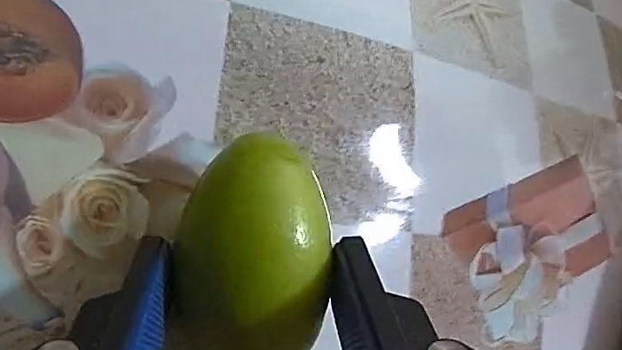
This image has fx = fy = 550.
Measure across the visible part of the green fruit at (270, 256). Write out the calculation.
Physical span ≈ 3.3 cm
Edges: (173, 252), (333, 260)
Span in the image = √((333 − 173)² + (260 − 252)²) = 160 px
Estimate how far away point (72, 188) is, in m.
0.13
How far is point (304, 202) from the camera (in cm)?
10.8
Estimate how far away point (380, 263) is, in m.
0.15
